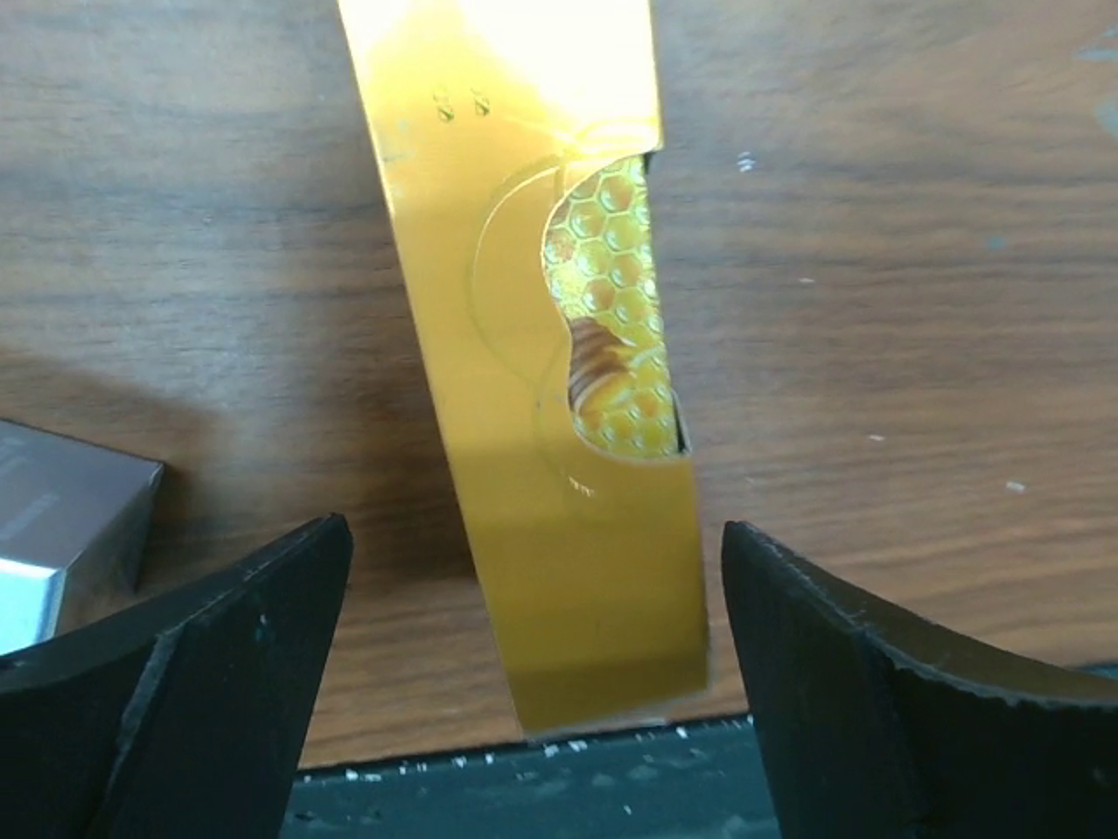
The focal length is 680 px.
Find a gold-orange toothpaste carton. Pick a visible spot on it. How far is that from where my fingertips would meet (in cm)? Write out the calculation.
Where the fingertips would meet: at (532, 538), depth: about 14.8 cm
Gold-orange toothpaste carton: at (514, 112), depth: about 9.2 cm
Ahead = object depth - fingertip depth = 9.2 - 14.8 = -5.6 cm
Right of the fingertips: about 0.1 cm
Down from the fingertips: about -6.7 cm
Straight-line distance = sqrt(ahead^2 + right^2 + down^2) = sqrt((-5.6)^2 + 0.1^2 + (-6.7)^2) = 8.7 cm
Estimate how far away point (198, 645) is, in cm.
8.8
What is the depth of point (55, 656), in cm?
7.6
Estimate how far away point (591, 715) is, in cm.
12.8
